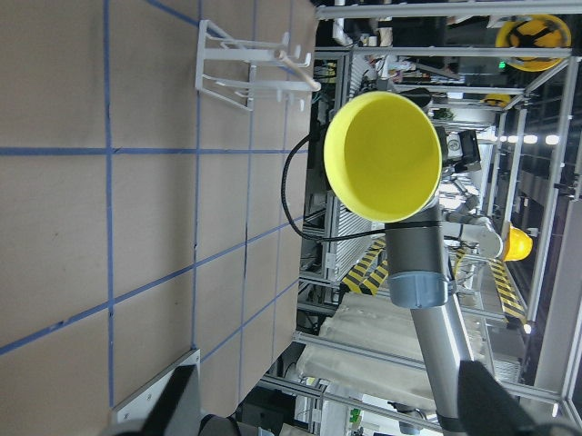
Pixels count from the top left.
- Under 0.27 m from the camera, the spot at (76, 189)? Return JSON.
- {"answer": false}
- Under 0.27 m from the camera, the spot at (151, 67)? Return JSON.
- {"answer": false}
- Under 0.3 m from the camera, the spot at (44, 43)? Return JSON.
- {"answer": false}
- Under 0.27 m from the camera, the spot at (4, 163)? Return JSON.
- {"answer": false}
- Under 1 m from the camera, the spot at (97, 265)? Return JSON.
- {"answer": true}
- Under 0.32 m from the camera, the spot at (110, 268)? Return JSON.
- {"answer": false}
